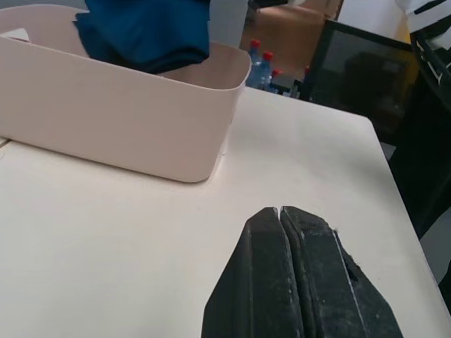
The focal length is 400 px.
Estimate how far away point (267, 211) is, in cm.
9.2
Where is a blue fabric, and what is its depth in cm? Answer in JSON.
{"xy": [141, 26], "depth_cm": 37.3}
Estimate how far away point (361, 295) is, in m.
0.065
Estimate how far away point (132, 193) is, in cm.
35.2
